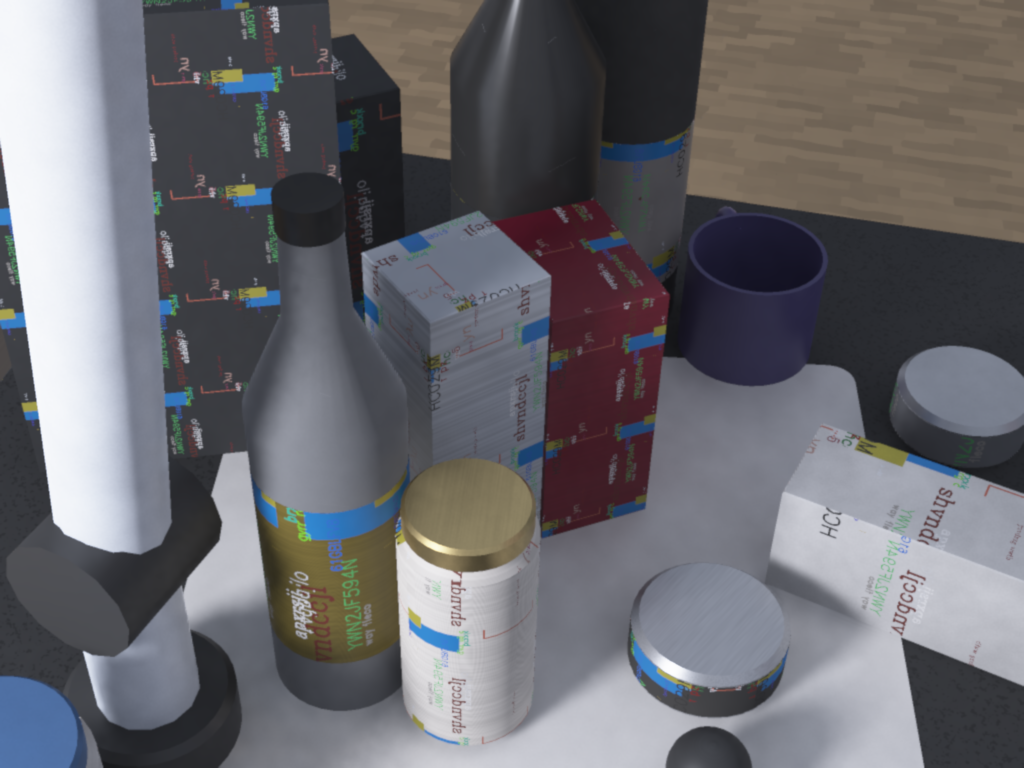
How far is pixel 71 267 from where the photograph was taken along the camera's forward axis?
1.762 feet

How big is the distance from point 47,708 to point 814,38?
9.417 feet

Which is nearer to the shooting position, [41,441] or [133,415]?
[133,415]

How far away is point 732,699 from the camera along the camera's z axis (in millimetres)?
775

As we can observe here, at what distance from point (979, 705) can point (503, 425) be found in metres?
0.296

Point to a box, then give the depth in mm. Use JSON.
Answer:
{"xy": [595, 364], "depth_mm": 806}

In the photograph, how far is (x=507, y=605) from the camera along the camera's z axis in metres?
0.703

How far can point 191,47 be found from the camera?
2.452ft

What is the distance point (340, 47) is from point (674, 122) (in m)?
0.209

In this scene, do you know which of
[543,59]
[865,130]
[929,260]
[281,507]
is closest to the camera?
[281,507]

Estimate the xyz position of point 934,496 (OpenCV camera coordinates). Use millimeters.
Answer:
(229, 61, 810)

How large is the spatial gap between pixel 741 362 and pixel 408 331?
0.322 metres

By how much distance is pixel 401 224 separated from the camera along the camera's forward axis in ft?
3.068

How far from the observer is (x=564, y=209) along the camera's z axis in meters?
0.850

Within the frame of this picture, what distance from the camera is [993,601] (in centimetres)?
78.3

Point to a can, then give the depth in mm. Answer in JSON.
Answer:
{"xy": [708, 640], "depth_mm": 784}

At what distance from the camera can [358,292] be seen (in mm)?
953

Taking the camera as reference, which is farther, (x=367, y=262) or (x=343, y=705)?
(x=343, y=705)

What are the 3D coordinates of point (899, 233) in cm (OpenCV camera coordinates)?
(29.1, -11.3, 112.4)
